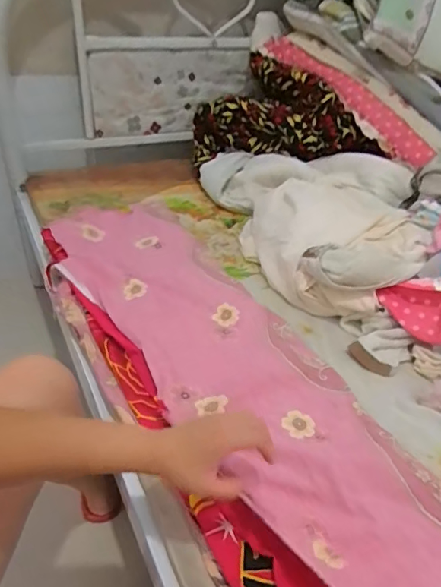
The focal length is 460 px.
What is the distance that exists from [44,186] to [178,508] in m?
1.14

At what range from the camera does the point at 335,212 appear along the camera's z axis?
39.59 inches

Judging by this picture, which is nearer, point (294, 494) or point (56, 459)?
point (56, 459)

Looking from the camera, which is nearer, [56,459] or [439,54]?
[56,459]

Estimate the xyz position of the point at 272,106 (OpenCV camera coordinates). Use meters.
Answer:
(0.148, -0.506, 1.372)

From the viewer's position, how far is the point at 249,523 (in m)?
0.53

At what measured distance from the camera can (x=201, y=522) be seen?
0.54 metres

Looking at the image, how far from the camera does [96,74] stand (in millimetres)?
1396

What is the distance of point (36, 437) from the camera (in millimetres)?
436

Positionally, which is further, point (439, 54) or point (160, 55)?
point (160, 55)

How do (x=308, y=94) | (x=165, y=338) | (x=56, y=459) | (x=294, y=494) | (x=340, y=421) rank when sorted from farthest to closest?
1. (x=308, y=94)
2. (x=165, y=338)
3. (x=340, y=421)
4. (x=294, y=494)
5. (x=56, y=459)

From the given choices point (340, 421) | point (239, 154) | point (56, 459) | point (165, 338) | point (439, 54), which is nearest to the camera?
point (56, 459)

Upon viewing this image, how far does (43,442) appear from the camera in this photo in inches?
17.23

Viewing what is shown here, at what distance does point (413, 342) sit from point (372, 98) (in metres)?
0.69

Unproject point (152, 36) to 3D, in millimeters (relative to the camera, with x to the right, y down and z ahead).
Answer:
(-191, -718, 1453)

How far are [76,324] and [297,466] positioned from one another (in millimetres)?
515

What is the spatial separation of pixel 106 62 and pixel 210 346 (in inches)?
38.08

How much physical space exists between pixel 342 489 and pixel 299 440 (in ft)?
0.31

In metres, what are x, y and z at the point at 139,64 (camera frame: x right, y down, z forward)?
(-0.225, -0.630, 1.427)

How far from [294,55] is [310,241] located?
0.68 m

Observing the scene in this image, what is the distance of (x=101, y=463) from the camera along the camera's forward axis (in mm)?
448

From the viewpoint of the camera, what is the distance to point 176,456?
1.491 feet

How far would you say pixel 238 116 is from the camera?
1.37 m
